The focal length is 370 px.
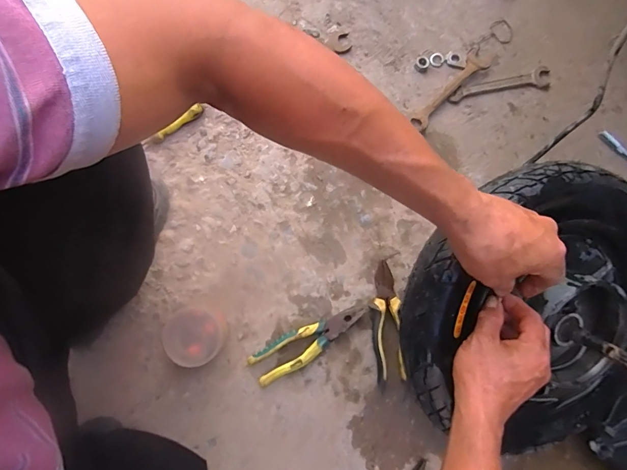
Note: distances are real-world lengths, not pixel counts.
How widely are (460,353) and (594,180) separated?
253 millimetres

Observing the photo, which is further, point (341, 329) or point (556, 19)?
point (556, 19)

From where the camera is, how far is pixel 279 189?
2.143ft

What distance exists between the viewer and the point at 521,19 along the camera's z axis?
70.5 centimetres

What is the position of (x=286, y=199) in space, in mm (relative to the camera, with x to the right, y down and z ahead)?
(-47, -63, 651)

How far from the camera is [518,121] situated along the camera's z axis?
0.681 meters

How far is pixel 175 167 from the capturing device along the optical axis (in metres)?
0.663

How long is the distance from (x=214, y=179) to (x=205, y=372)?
1.061ft

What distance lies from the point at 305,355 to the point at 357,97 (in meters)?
0.434

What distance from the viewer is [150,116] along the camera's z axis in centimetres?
22.1

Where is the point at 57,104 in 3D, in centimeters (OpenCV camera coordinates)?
(-11.8, -6.0, 17.2)

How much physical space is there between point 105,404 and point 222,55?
58.8cm

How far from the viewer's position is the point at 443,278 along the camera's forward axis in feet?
1.345

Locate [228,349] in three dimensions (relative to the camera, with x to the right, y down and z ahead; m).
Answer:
(-0.137, 0.184, 0.601)

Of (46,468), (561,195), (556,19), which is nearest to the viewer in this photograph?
(46,468)

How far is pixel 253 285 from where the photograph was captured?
624mm

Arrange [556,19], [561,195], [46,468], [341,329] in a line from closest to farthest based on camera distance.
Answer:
[46,468] < [561,195] < [341,329] < [556,19]

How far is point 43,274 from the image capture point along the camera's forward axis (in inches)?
17.06

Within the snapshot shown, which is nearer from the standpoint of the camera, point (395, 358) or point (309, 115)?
point (309, 115)

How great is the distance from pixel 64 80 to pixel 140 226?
329 millimetres

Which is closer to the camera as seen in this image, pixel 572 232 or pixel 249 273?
pixel 572 232

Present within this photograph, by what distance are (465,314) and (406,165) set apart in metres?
0.225

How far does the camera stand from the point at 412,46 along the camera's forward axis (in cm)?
70.3
